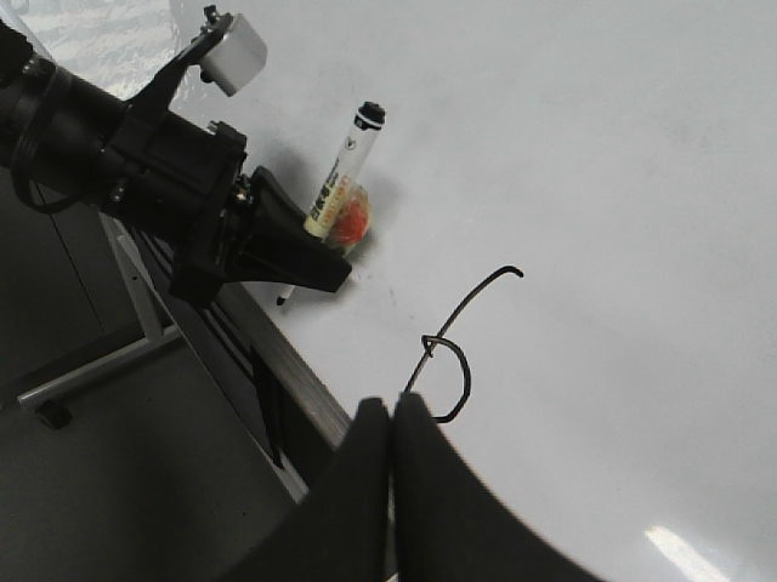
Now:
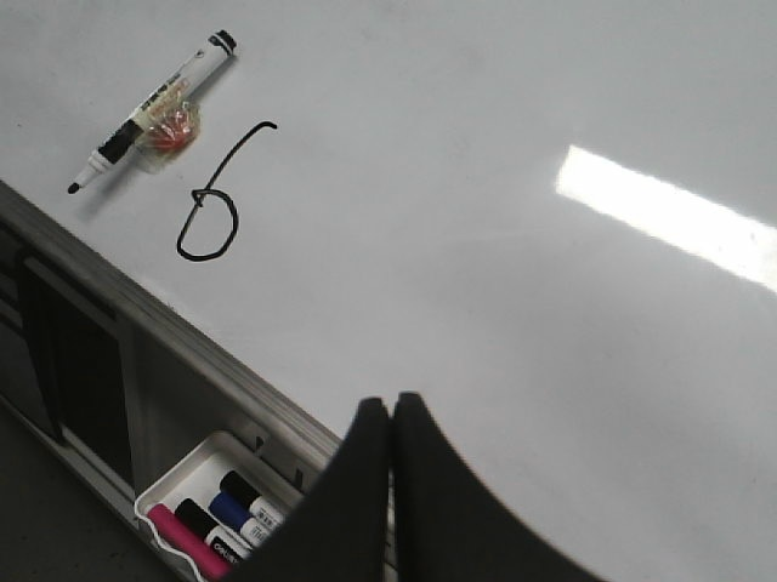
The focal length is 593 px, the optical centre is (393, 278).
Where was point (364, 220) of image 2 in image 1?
[629, 419]
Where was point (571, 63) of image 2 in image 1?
out of view
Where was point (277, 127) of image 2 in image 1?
[522, 275]
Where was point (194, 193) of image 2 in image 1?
[425, 339]
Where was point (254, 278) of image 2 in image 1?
[484, 456]
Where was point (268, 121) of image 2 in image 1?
[512, 266]
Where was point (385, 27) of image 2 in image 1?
[676, 160]
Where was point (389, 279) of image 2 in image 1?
[657, 508]
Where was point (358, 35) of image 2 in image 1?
[637, 169]
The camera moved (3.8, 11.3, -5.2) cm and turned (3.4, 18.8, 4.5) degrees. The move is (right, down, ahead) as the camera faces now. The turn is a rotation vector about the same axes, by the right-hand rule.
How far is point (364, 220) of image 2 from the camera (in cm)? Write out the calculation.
Match in image 1: (629, 419)
Lens distortion: small
Corrected for the turn = (629, 419) rotated by (-3.4, -18.8, -4.5) degrees = (436, 435)
Shift in y = 435 − 220 = 215 px
Pixels from centre = 435 − 278 = 157 px
Depth = (focal length × move down − pixels from centre × move ahead) / shift = (593 × 11.3 − 157 × (-5.2)) / 215 = (6700.9 − (-816.4)) / 215 = 7517.3 / 215 = 35.0 cm
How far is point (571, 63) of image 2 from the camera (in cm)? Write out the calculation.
Match in image 1: out of view, so can't triangulate
Depth ≈ 34.2 cm
